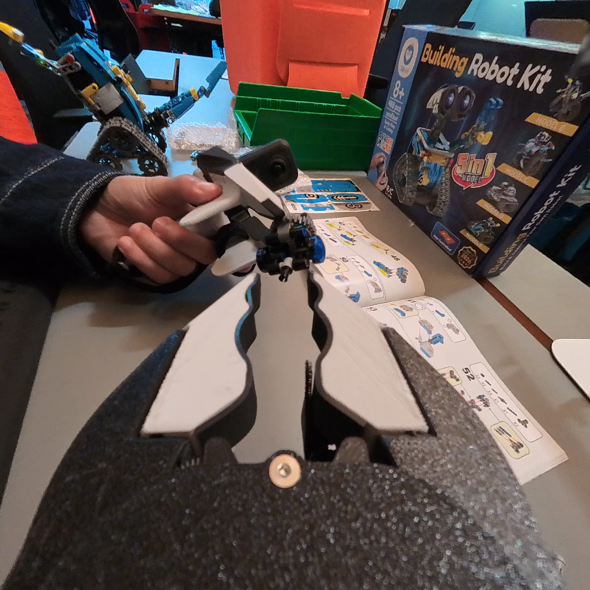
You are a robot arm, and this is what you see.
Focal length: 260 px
the kit box at column 477, row 150 distance to camera: 333 millimeters.
the kit box at column 477, row 150 ↔ the open instruction booklet at column 416, row 328 distance: 238 millimeters.
farther object (the green bin at column 314, row 133 | the gear assembly at column 288, row 248): The green bin.
the tracked brick model at column 122, row 123 depth value: 373 millimeters.
3D distance between the tracked brick model at column 122, row 123 and the gear assembly at column 288, row 248: 388 millimeters.
